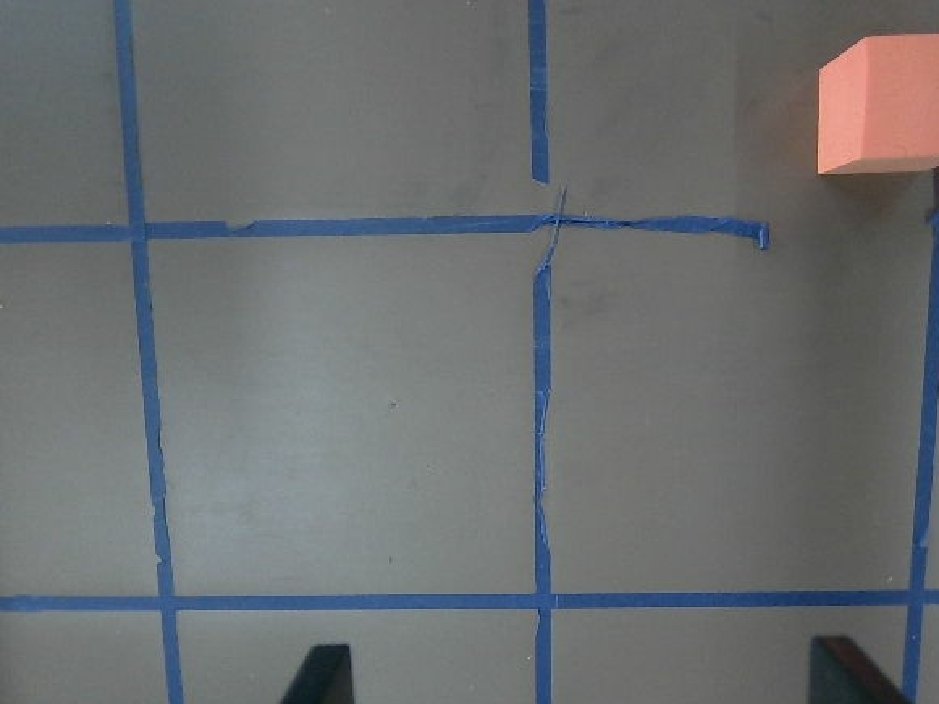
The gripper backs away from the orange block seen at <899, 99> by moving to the left.
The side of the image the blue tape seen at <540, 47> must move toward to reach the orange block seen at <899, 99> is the right.
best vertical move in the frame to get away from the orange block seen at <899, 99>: down
